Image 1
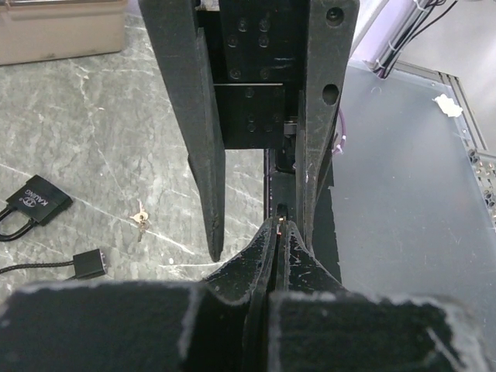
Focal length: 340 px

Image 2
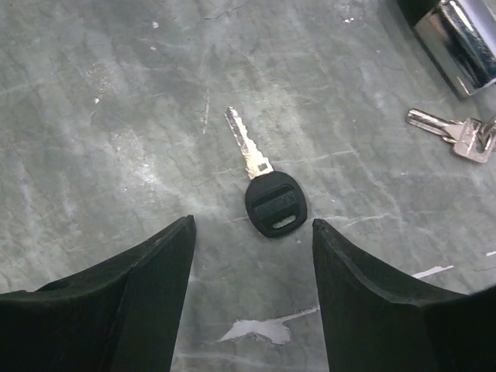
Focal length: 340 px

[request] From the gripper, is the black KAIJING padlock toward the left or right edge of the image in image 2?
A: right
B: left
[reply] A
